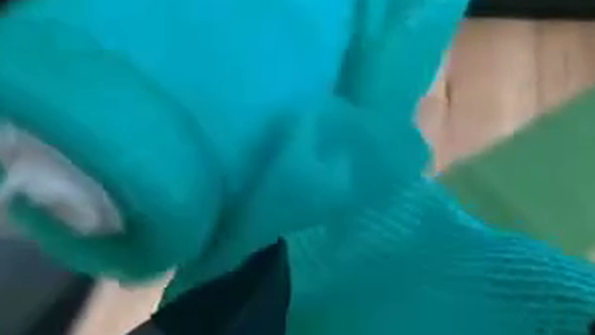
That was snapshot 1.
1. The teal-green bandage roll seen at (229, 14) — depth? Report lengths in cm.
9.1 cm
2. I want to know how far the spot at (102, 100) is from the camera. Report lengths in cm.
8.4 cm
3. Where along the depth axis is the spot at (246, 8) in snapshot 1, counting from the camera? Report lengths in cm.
9.2 cm
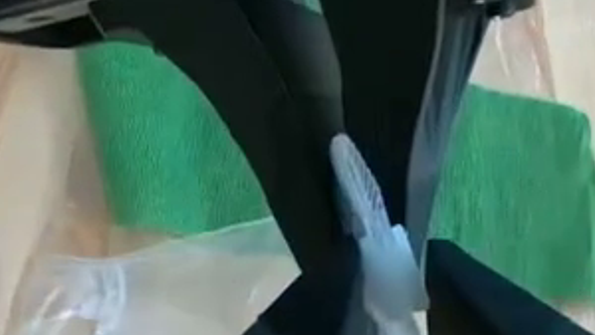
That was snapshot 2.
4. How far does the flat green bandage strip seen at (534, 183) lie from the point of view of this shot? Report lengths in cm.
28.2 cm
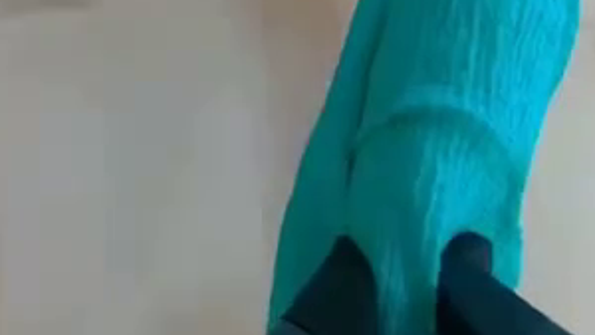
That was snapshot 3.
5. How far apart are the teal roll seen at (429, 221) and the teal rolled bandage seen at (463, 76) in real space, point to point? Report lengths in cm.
2.7 cm
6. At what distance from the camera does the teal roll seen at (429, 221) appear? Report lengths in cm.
9.5 cm
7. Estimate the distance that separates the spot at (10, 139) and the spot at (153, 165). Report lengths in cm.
3.7 cm
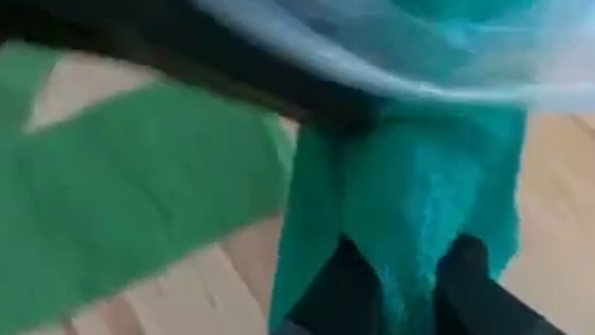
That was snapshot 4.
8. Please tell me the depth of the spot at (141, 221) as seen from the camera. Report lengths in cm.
29.4 cm
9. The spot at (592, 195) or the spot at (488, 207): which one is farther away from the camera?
the spot at (592, 195)
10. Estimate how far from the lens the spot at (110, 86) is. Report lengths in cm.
33.8 cm
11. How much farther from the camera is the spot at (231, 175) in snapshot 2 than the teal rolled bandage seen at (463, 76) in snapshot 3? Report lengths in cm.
15.3 cm
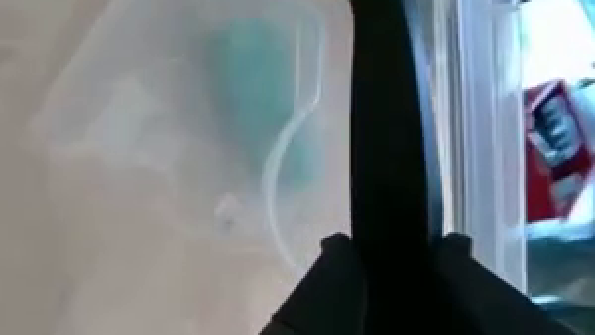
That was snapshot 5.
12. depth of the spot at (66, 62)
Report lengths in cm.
33.4 cm
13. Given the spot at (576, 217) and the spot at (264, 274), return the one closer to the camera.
the spot at (264, 274)
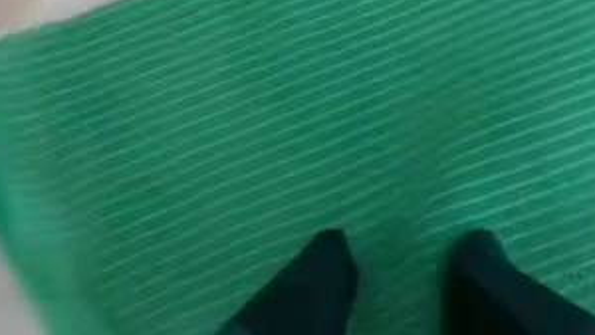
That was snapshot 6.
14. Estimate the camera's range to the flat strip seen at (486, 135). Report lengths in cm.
10.8 cm
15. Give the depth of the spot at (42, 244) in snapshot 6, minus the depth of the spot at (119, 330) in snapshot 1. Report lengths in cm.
-26.3 cm
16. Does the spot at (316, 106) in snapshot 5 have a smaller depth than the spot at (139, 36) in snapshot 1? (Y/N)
N
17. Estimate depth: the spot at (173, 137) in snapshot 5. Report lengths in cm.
37.1 cm
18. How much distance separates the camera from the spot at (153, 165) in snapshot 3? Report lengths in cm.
17.2 cm
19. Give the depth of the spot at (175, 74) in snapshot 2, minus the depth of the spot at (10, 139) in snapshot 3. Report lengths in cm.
10.5 cm
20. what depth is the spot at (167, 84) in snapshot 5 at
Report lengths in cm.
37.8 cm
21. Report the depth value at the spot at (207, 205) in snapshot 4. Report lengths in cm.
29.6 cm
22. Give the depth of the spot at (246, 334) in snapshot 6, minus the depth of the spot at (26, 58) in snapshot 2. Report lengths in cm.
-19.6 cm
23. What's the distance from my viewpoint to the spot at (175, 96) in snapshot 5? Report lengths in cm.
37.9 cm
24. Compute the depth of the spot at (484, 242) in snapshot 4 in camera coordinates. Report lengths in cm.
10.1 cm
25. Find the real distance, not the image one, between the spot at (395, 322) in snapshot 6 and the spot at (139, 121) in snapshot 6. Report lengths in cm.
5.6 cm
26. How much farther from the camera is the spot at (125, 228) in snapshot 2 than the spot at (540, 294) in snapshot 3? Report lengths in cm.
6.9 cm
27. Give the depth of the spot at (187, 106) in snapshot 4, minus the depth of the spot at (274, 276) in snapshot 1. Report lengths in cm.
23.3 cm
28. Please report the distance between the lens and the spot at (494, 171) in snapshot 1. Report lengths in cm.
40.5 cm
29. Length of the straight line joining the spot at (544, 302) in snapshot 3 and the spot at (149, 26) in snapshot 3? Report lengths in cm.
13.3 cm
